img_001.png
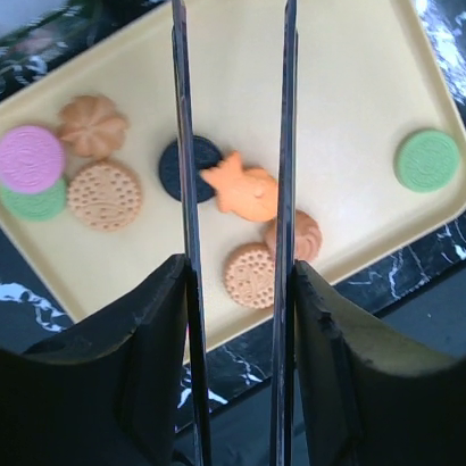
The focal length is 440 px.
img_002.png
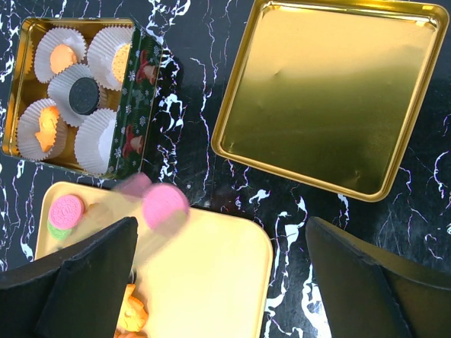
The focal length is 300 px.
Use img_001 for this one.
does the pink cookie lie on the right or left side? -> left
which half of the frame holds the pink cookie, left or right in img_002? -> left
